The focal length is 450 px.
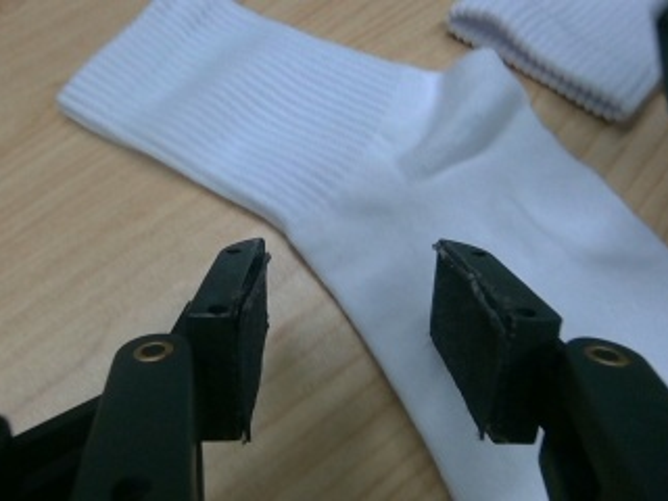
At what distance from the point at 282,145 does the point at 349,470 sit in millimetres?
95

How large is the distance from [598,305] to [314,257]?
7.7cm

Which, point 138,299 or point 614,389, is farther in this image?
point 138,299

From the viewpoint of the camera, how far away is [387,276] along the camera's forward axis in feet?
0.416

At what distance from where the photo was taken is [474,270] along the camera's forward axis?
0.268 ft

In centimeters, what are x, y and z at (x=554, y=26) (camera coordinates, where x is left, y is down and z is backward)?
(-7.4, -7.6, -15.7)

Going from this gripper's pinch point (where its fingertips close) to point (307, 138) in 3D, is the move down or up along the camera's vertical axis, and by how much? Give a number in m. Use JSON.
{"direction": "up", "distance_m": 0.043}

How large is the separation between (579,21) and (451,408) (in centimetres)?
14.0

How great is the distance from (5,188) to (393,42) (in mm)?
142

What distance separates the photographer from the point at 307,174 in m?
0.140

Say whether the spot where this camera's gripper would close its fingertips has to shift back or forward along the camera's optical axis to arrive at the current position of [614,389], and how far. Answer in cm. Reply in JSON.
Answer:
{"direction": "back", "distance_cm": 5.8}

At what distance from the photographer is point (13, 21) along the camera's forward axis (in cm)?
17.2

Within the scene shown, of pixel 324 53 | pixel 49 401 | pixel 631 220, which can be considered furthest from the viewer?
pixel 324 53

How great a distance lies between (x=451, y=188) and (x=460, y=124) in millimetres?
24

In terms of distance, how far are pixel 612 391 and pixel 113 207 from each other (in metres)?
0.132

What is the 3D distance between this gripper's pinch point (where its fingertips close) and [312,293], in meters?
0.015

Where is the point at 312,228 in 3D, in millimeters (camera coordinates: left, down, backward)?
(7, -6, -133)

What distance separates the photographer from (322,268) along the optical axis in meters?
0.128

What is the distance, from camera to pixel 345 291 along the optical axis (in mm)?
125

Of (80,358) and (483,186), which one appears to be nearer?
(80,358)

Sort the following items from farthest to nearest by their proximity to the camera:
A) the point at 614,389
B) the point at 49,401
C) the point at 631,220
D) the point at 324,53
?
the point at 324,53 → the point at 631,220 → the point at 49,401 → the point at 614,389

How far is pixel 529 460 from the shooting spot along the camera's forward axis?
0.097 meters

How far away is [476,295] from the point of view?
78mm

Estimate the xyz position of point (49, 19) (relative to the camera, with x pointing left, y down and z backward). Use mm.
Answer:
(113, -92, -172)

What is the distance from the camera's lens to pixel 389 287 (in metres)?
0.126

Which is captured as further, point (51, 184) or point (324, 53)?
point (324, 53)

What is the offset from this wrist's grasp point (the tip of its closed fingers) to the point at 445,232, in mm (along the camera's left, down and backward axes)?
(-29, -13, -19)
